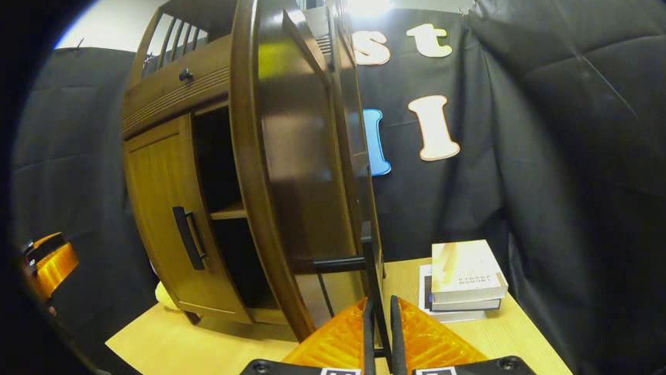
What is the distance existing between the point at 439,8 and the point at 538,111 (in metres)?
1.024

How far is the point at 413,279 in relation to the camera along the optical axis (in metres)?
0.692

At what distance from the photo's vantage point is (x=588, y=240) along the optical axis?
404 mm

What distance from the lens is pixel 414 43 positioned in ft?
3.450

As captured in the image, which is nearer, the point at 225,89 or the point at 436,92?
the point at 225,89

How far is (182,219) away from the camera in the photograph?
411 mm

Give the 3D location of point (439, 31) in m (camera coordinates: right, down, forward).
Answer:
(0.525, -0.985, 1.023)

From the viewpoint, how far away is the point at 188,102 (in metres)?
0.377

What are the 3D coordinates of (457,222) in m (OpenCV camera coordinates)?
(0.574, 0.184, 1.039)

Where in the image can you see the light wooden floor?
(191, 355)

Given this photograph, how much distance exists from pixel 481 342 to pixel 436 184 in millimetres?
814

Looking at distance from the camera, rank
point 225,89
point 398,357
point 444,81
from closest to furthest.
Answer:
point 398,357 → point 225,89 → point 444,81

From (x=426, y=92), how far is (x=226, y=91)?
38.01 inches

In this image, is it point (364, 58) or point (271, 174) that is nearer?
point (271, 174)

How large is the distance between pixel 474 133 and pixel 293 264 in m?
1.142

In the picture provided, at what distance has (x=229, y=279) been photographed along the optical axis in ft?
1.447

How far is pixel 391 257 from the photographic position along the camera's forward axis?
1128mm

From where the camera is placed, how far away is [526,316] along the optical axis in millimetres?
364
